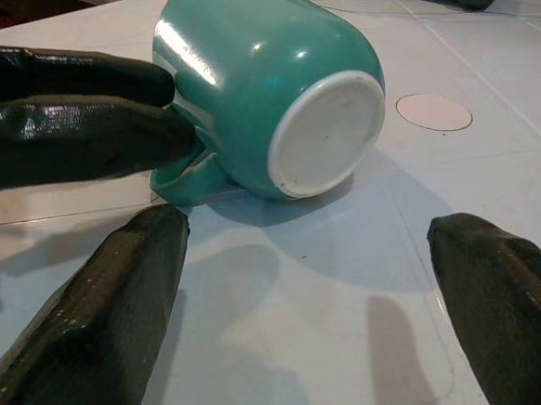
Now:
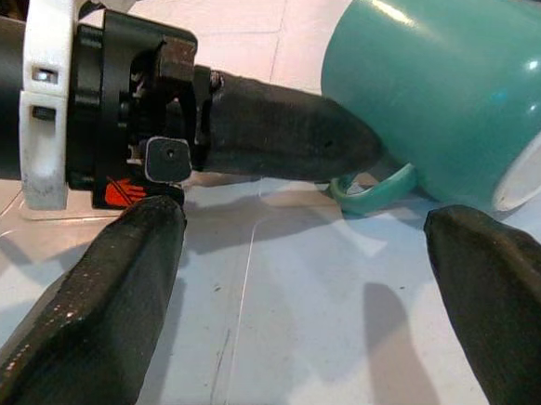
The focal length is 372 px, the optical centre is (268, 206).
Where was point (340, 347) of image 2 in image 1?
[252, 316]
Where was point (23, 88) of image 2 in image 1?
out of view
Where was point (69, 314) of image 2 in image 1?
on the gripper
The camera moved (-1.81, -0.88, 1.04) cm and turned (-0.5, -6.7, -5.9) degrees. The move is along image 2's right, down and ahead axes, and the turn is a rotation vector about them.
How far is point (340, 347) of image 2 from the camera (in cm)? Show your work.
In image 1: (252, 316)
Lens distortion: small
Without the rotation = (252, 316) rotated by (0.5, 6.7, 5.9) degrees = (284, 313)
Disparity in x = 284 − 340 = -56 px
Pixels from centre = 284 − 268 = 16 px
Depth = (focal length × move right − pixels from centre × move ahead) / disparity = (372 × (-1.81) − 16 × 1.04) / (-56) = (-673.32 − 16.64) / (-56) = -689.96 / (-56) = 12.3 cm
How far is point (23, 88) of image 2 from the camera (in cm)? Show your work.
In image 1: out of view, so can't triangulate
Depth ≈ 8.9 cm
